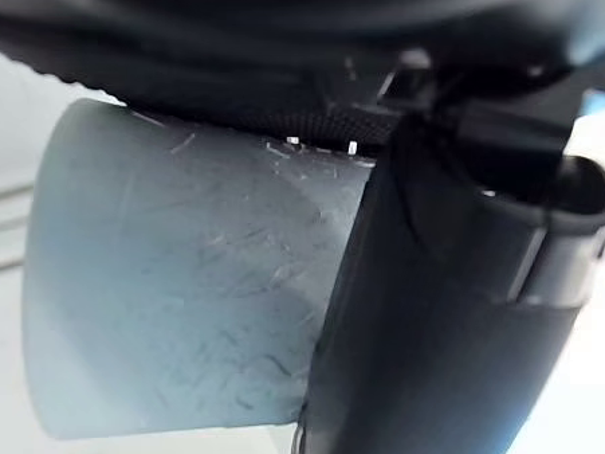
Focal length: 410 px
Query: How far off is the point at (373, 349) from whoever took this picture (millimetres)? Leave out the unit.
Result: 63
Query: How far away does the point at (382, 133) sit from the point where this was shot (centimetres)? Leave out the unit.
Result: 7.7
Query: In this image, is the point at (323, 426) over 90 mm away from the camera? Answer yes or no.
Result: No.
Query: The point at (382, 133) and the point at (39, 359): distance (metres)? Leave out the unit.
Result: 0.080
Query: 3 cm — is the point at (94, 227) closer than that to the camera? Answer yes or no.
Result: No.
